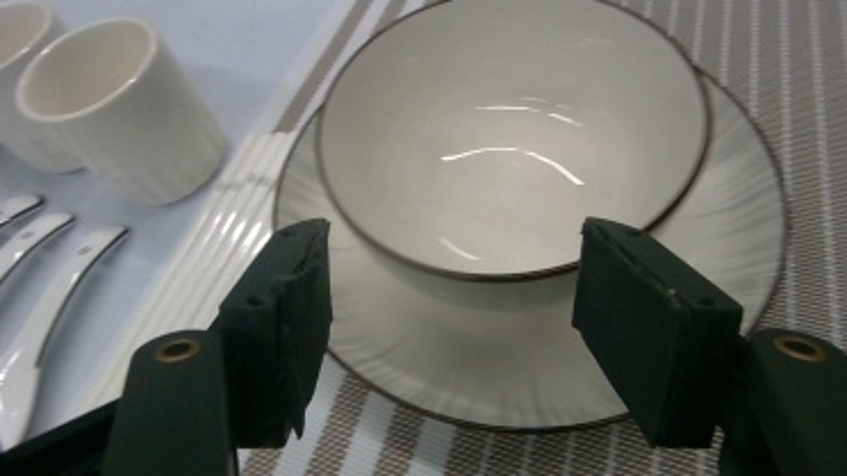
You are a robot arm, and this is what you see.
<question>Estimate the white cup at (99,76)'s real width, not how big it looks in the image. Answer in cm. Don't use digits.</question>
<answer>Six centimetres.</answer>
